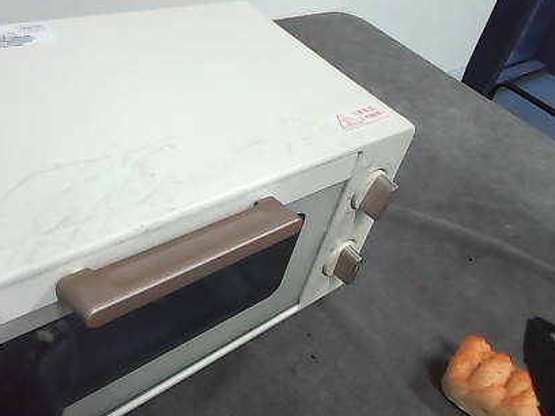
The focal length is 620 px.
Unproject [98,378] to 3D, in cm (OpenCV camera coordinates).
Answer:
(-10.7, 10.3, 38.0)

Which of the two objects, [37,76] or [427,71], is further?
[427,71]

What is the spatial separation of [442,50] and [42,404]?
159.1cm

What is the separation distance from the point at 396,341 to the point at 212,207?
0.984 feet

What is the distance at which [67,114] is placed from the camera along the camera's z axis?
0.359 metres

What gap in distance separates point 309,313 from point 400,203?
0.755 feet

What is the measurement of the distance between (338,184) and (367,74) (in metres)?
0.609

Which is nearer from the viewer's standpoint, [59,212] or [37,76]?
[59,212]

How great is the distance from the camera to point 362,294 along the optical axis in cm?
60.4

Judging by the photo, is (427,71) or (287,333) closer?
(287,333)

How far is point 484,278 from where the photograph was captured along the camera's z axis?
0.668 m

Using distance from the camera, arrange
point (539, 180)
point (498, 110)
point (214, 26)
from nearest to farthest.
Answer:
point (214, 26), point (539, 180), point (498, 110)

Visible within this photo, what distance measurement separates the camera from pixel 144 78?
1.345 feet

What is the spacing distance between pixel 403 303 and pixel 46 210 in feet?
1.309

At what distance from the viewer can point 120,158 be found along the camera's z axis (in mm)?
340

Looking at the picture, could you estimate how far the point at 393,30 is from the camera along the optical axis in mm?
1341

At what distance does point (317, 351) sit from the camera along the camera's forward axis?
0.537 meters

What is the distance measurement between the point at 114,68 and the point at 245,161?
0.117 meters

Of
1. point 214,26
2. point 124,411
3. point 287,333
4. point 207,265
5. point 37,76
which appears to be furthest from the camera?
point 287,333

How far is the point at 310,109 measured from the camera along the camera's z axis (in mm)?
430

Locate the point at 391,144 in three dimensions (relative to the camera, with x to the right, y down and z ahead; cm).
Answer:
(8.2, -4.6, 44.2)

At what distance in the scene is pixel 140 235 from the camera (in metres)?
0.308

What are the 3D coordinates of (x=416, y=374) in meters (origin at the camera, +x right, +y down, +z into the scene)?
(0.123, 0.147, 0.544)
